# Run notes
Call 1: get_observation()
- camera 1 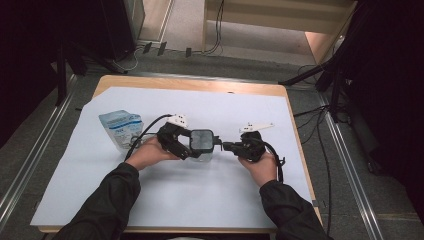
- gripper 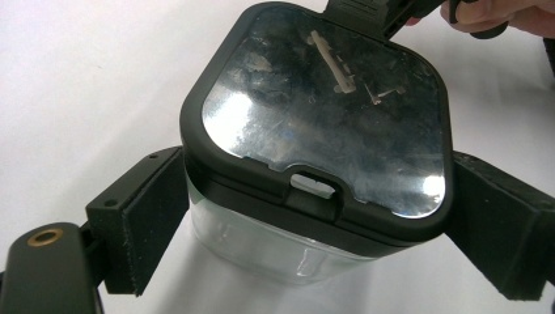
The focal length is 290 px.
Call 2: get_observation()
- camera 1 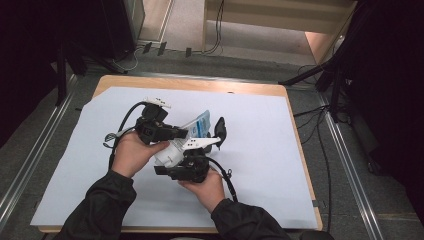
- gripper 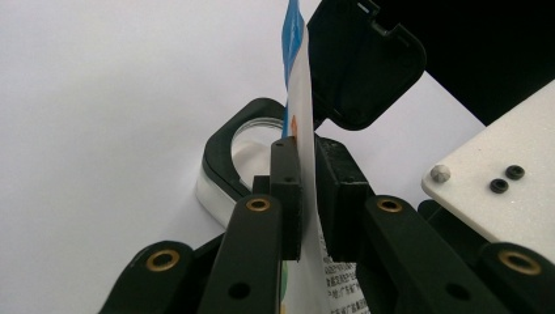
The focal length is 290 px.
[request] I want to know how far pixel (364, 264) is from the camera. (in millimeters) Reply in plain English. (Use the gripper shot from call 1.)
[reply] Pixel (364, 264) is at a depth of 147 mm.
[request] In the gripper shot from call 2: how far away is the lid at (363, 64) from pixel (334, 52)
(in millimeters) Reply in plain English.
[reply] The distance from pixel (334, 52) to the lid at (363, 64) is 20 mm.
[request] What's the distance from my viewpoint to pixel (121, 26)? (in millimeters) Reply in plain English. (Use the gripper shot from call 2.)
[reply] The depth at pixel (121, 26) is 288 mm.
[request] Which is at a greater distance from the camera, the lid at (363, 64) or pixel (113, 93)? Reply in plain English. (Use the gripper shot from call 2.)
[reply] When the lid at (363, 64) and pixel (113, 93) are compared by camera distance, the farther is pixel (113, 93).
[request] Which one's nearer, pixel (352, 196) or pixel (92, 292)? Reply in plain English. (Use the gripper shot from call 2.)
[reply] Between pixel (352, 196) and pixel (92, 292), the one that comes first in depth is pixel (352, 196).
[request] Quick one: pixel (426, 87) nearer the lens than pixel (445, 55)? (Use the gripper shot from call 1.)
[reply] yep
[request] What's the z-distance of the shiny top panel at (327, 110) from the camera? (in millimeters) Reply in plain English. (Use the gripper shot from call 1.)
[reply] The shiny top panel at (327, 110) is at a depth of 82 mm.
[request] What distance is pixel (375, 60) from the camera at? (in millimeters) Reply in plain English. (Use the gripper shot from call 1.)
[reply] The distance from the camera to pixel (375, 60) is 90 mm.
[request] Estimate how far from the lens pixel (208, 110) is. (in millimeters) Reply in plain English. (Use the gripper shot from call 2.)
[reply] Pixel (208, 110) has a depth from the camera of 279 mm.
